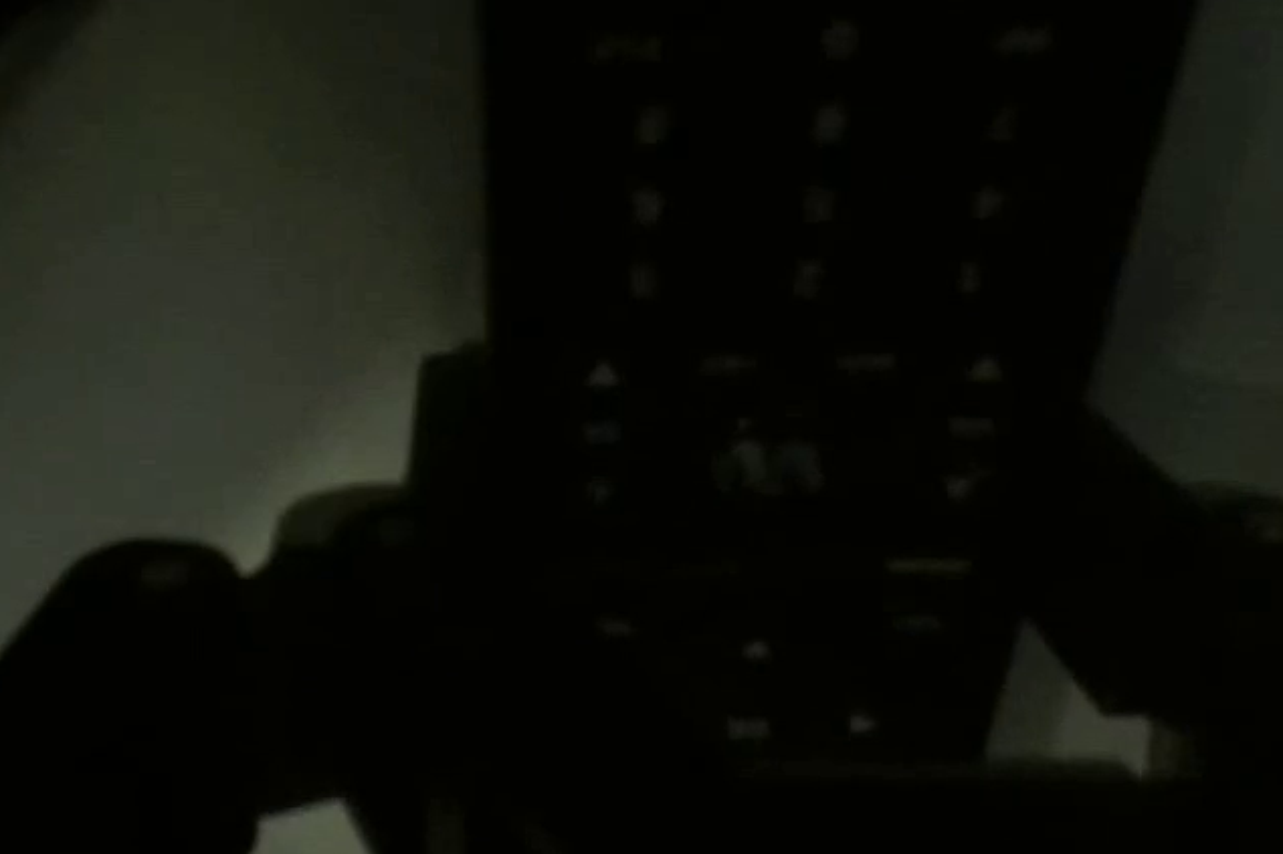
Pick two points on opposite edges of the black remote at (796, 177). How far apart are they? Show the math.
Real span ≈ 5.5 cm
Endpoints: (490, 168), (1140, 188)
Span in the image = √((1140 - 490)² + (188 - 168)²) = 650 px
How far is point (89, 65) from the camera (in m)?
0.137
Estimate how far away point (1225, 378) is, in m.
0.152
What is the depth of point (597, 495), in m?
0.145
